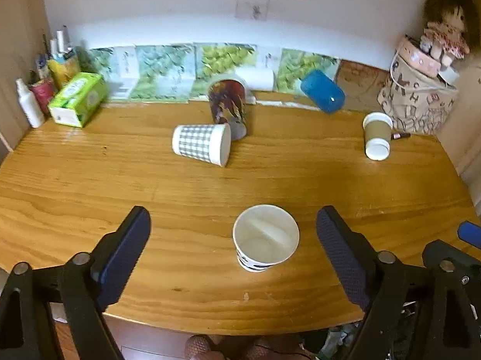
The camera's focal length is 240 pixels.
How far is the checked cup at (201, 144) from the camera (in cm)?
38.3
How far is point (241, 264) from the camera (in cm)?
29.4
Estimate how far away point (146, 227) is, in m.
0.10
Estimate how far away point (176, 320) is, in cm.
23.4
